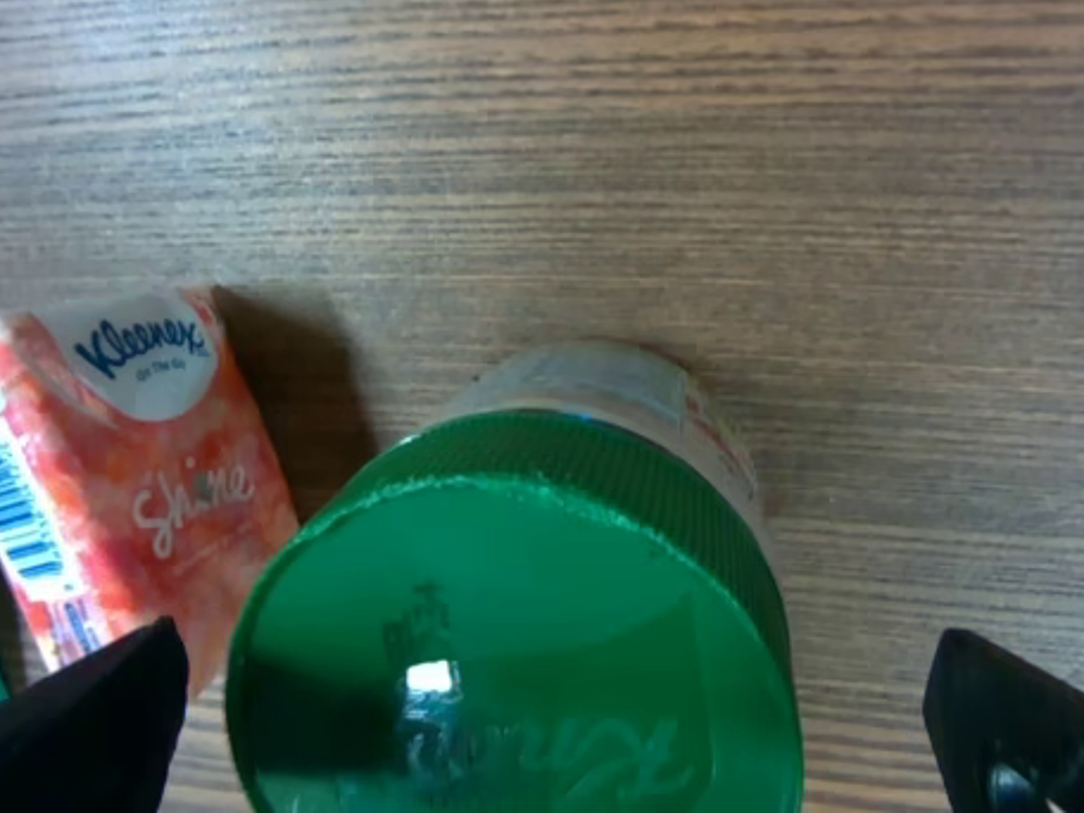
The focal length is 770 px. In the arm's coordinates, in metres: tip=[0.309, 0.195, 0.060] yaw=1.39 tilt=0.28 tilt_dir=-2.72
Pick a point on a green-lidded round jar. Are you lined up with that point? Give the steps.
Green-lidded round jar: pixel (512, 643)
Spot straight below the gripper: (554, 666)
Error right in the image ≈ -0.002 m
Error up in the image ≈ 0.010 m
Image right, in the arm's axes = (cos(yaw), sin(yaw)) = (cos(1.39), sin(1.39)) = (0.180, 0.984)
Image up, in the arm's axes = (-sin(yaw), cos(yaw)) = (-0.984, 0.180)
Move = error right · image right + error up · image up = -0.002 · (0.180, 0.984) + 0.010 · (-0.984, 0.180) = (-0.010, 0.000) m
New position = tip + move = (0.309, 0.195) + (-0.010, 0.000) = (0.299, 0.195) m
Distance to move = √((-0.010)² + 0.000²) = 0.010 m
Lined up (within 0.02 m)? 0.010 < 0.02, so yes
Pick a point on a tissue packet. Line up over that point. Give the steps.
Tissue packet: pixel (84, 398)
Spot straight below the gripper: (554, 666)
Error right in the image ≈ -0.084 m
Error up in the image ≈ 0.024 m
Image right, in the arm's axes = (cos(yaw), sin(yaw)) = (cos(1.39), sin(1.39)) = (0.180, 0.984)
Image up, in the arm's axes = (-sin(yaw), cos(yaw)) = (-0.984, 0.180)
Move = error right · image right + error up · image up = -0.084 · (0.180, 0.984) + 0.024 · (-0.984, 0.180) = (-0.039, -0.078) m
New position = tip + move = (0.309, 0.195) + (-0.039, -0.078) = (0.270, 0.117) m
Distance to move = √((-0.039)² + (-0.078)²) = 0.087 m
Already lined up (within 0.02 m)? 0.087 ≥ 0.02, so no
